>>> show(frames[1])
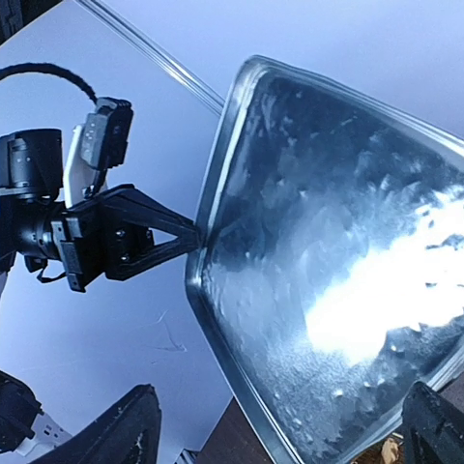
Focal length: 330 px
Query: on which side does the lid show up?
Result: Right.
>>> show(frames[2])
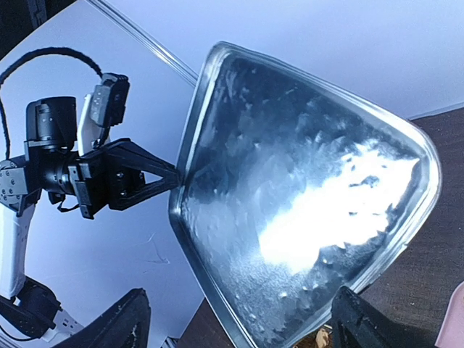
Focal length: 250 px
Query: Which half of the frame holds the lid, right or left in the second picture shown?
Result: Right.
